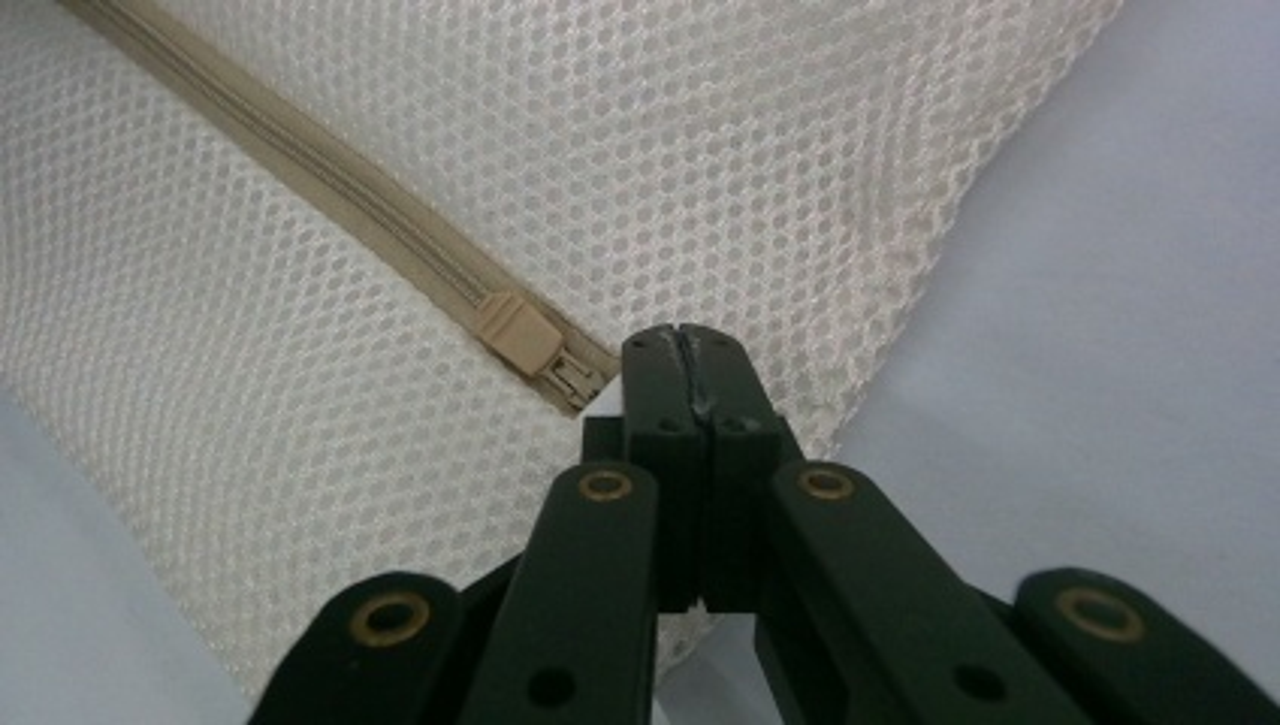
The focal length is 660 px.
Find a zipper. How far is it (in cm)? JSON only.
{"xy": [526, 333], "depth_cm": 10.0}
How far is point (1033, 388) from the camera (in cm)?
10.5
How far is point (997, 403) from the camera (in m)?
0.10
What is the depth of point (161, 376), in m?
0.11
